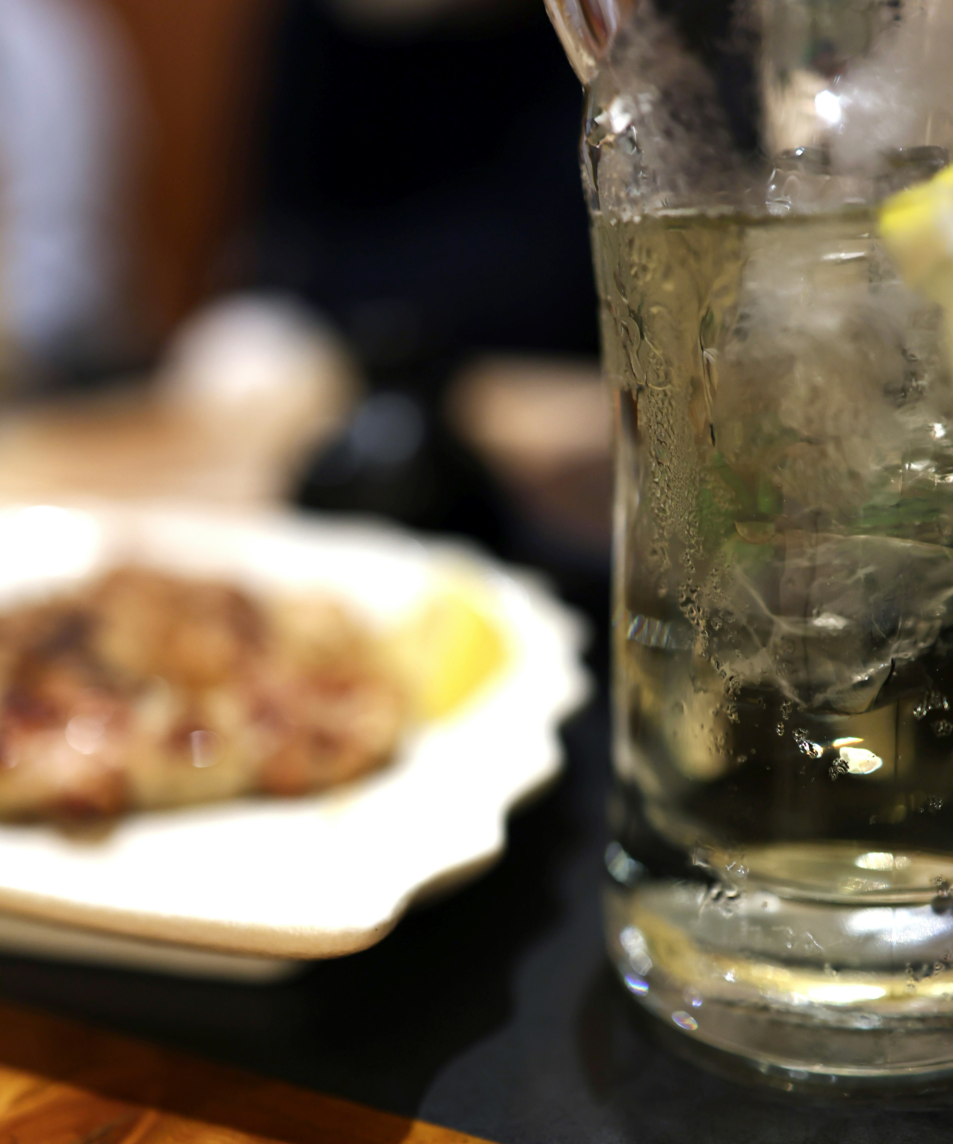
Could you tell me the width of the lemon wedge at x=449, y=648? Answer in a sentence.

For the lemon wedge at x=449, y=648, the width is 30 millimeters.

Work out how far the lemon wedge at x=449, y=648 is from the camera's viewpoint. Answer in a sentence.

The distance between the lens and the lemon wedge at x=449, y=648 is 438 millimeters.

